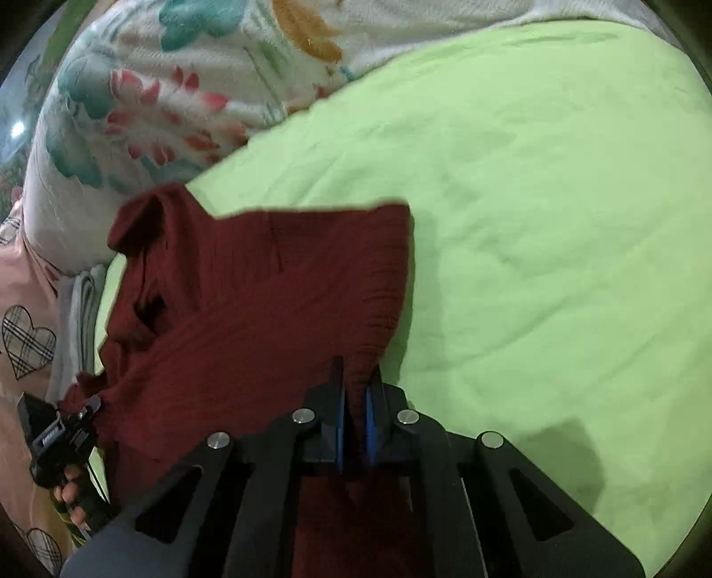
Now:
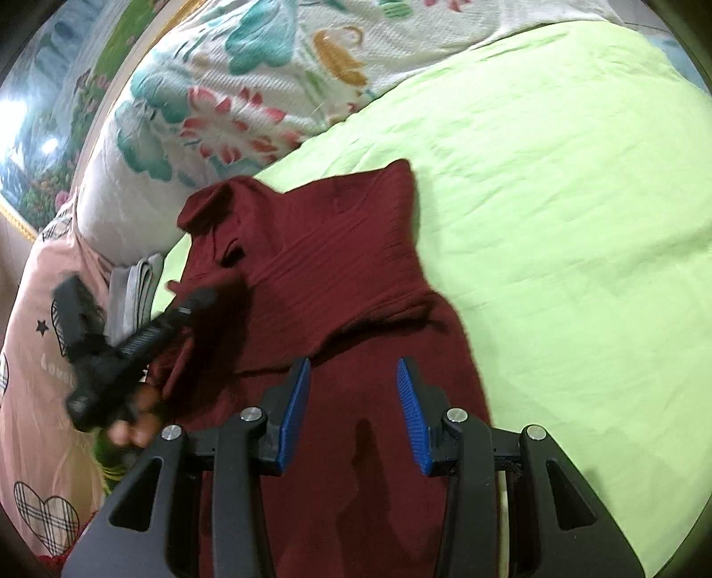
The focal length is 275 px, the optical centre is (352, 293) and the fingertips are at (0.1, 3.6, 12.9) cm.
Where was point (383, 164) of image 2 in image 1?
[352, 193]
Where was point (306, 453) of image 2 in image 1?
out of view
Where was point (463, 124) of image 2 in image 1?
[487, 137]
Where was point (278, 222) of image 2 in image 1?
[202, 269]
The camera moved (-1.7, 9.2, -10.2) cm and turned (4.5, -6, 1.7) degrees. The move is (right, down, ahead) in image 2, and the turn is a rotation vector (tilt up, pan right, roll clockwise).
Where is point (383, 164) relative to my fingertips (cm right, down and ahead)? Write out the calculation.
In image 1: (352, 193)
Lens distortion: too large to triangulate
Estimated depth ≈ 28.2 cm
Right of the camera ≈ 3.4 cm
Down from the camera ≈ -14.5 cm
From the fingertips = (right, down, depth) - fingertips = (3.4, -14.5, 28.2) - (0.1, 3.6, 12.9) = (3.3, -18.1, 15.3) cm
Between the fingers? no
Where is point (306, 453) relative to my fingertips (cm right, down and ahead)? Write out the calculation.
In image 1: out of view, so can't triangulate
Estimated depth ≈ 16.3 cm
Right of the camera ≈ -3.2 cm
Down from the camera ≈ 10.9 cm
From the fingertips = (right, down, depth) - fingertips = (-3.2, 10.9, 16.3) - (0.1, 3.6, 12.9) = (-3.3, 7.3, 3.4) cm
Between the fingers? no
